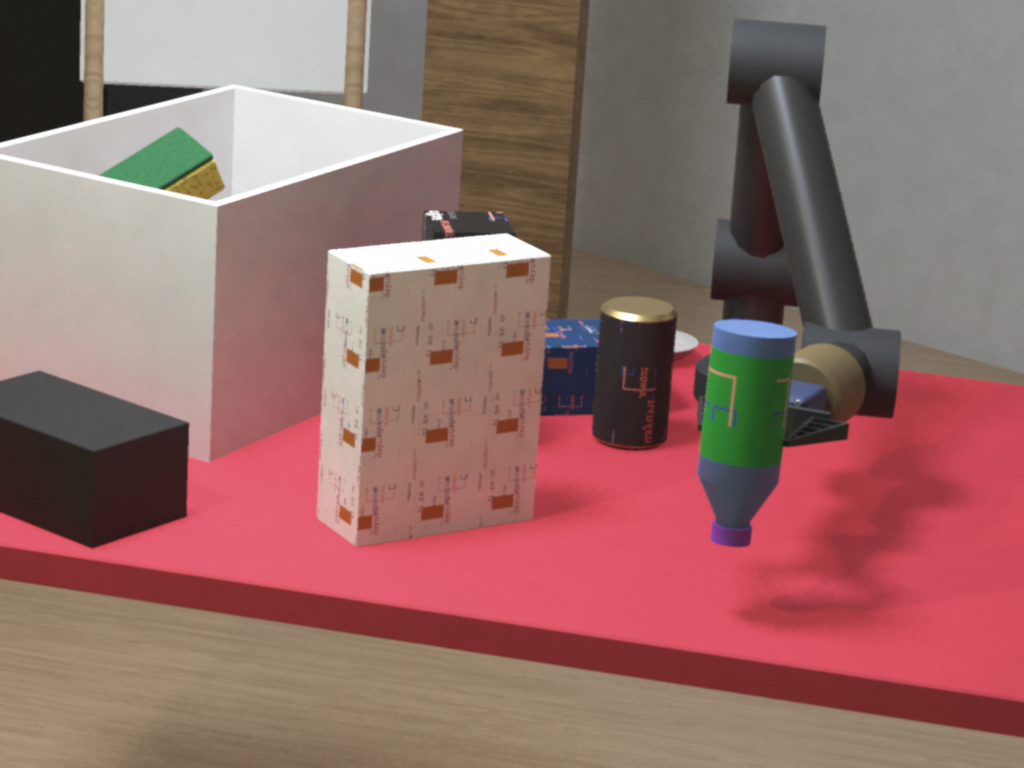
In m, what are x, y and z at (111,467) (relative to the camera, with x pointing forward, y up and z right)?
(2.124, -0.063, -0.303)

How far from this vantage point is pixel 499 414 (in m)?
2.199

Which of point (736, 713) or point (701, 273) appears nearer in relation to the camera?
point (736, 713)

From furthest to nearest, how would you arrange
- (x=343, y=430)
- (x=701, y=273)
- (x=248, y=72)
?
(x=701, y=273), (x=248, y=72), (x=343, y=430)

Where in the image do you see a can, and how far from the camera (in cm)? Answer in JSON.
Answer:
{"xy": [634, 373], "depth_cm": 239.7}

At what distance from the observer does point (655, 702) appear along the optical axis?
11.575ft

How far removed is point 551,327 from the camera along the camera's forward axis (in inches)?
99.75

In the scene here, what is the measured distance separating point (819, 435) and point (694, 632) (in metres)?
0.173

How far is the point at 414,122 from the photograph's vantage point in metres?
2.592

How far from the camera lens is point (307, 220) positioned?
7.810ft

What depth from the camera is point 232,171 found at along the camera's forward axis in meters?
2.711

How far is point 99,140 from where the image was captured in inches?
99.22

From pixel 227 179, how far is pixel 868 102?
2544mm

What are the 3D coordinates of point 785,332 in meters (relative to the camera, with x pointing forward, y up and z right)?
(2.030, 0.037, 0.198)

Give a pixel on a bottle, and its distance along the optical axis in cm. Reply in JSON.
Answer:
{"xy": [744, 422], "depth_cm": 201.7}

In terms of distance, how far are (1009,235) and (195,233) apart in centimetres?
288.0

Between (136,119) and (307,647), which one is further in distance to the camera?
(307,647)

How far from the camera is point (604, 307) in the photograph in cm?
240.8

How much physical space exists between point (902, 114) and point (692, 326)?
537mm
